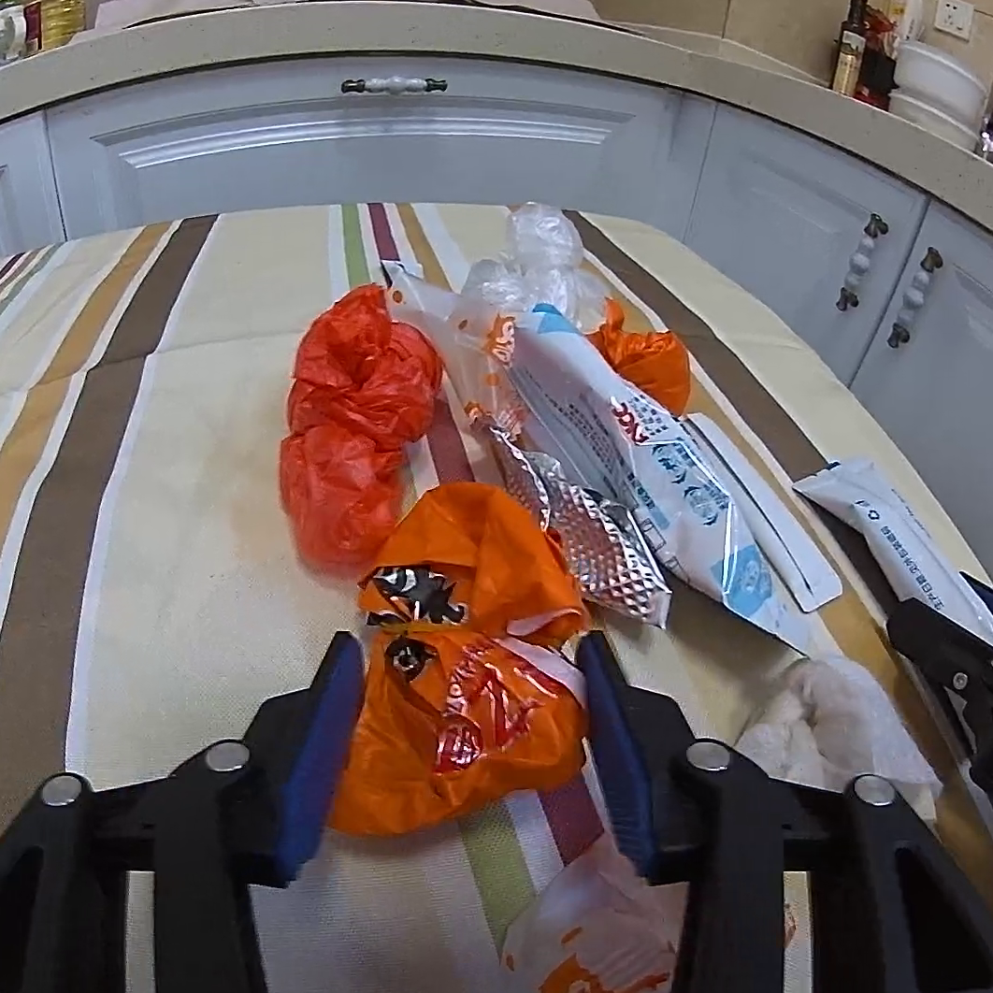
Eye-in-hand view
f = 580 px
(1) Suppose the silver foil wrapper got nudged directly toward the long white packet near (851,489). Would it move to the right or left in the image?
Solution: Right
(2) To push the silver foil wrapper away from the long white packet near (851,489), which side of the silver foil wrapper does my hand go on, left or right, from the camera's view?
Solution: Right
